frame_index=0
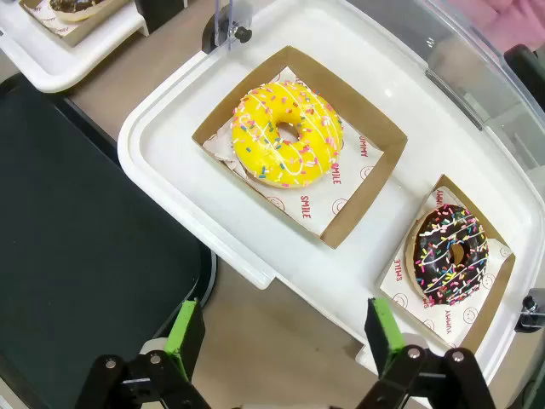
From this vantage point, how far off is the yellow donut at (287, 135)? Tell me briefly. About 256 millimeters.
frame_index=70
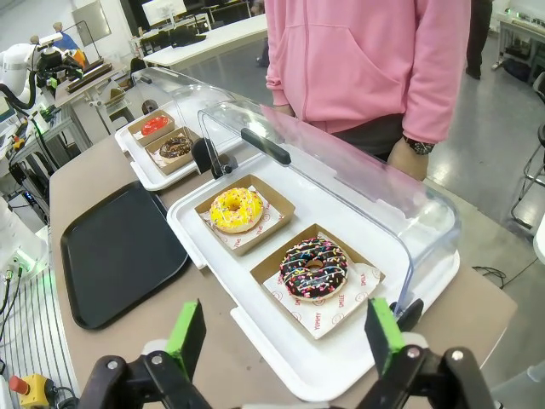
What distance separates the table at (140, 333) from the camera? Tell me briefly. 422 millimeters.
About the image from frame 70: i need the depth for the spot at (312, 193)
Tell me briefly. Somewhere near 558 millimeters.
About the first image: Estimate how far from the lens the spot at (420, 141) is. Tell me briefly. That's 294 millimeters.
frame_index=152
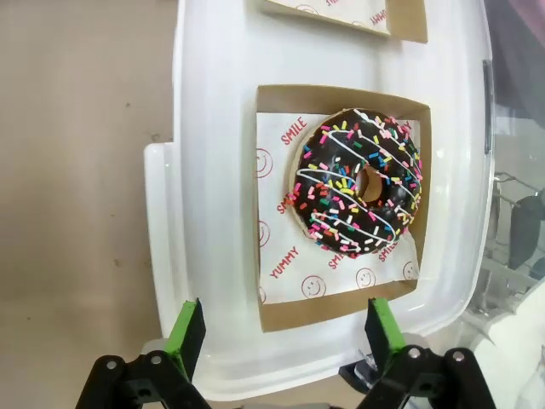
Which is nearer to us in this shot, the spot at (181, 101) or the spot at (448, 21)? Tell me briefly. The spot at (181, 101) is in front.
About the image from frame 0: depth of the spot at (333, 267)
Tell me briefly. Its depth is about 257 millimeters.
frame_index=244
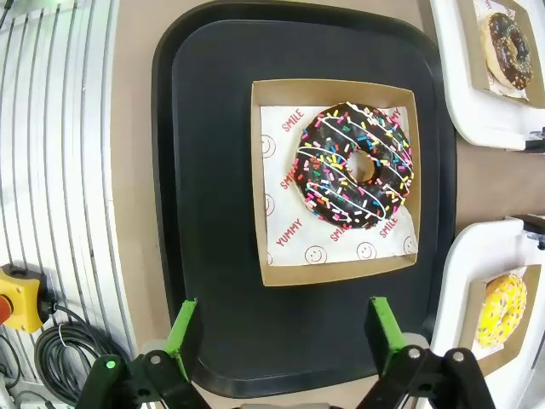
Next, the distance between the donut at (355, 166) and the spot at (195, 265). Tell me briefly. ~149 millimeters
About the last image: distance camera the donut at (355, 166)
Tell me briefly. Roughly 223 millimeters.
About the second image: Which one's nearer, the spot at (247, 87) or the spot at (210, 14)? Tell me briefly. The nearer one is the spot at (247, 87).
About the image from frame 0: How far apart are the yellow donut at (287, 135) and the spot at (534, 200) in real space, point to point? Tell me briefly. 346 millimeters or so.
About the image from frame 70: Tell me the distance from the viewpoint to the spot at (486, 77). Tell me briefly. 2519 millimeters from the camera.
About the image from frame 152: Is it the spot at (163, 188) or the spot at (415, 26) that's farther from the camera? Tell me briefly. The spot at (415, 26), I'd say.
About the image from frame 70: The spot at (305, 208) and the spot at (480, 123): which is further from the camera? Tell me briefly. The spot at (480, 123) is the farther one.
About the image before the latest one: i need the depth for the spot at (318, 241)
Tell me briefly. Close to 183 millimeters.
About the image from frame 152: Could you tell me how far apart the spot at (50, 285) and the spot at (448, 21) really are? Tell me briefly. It's about 390 millimeters.
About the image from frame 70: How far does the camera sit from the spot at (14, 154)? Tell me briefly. Around 1536 millimeters.
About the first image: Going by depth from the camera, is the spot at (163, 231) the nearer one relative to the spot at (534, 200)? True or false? true
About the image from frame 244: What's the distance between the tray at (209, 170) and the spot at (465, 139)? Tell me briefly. About 237 millimeters.
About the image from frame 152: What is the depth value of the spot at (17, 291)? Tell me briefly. Somewhere near 149 millimeters.
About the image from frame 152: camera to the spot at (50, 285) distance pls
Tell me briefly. 158 millimeters.
